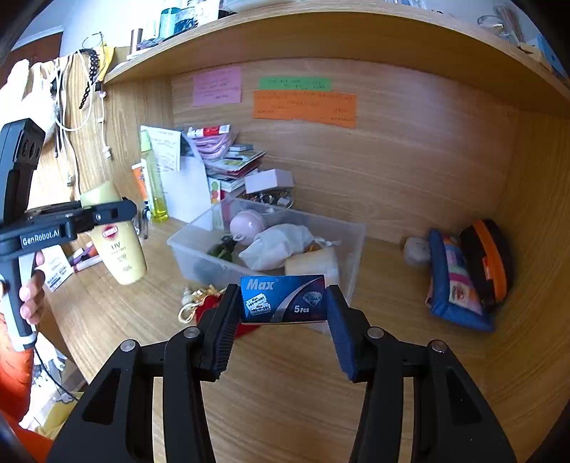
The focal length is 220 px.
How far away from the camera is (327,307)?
110mm

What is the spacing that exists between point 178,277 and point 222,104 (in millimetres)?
377

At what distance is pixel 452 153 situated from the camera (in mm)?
278

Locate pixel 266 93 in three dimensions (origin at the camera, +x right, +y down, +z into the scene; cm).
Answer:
(-3.2, -28.2, 36.7)

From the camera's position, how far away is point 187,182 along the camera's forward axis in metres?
0.405

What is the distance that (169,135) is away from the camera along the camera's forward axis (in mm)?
311

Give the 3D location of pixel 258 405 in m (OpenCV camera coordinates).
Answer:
(-0.026, 0.177, 0.177)

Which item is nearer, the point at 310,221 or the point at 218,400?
the point at 218,400

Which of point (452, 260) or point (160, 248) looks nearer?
point (452, 260)

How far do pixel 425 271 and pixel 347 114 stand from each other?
0.322 metres

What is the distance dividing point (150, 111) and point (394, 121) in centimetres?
54.4

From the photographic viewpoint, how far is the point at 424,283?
1.065ft

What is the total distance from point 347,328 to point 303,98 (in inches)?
15.56

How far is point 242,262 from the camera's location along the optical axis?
36.6 cm

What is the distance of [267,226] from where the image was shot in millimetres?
404

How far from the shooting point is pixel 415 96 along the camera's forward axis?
0.260 meters

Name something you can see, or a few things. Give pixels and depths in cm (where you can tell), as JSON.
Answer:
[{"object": "blue fabric pouch", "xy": [452, 281], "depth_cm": 23.9}, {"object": "clear rectangular plastic bin", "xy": [353, 246]}, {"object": "crumpled white cloth bag", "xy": [278, 246], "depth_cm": 28.3}, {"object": "black-and-orange case", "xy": [488, 256]}]

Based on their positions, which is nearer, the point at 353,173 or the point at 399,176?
the point at 399,176
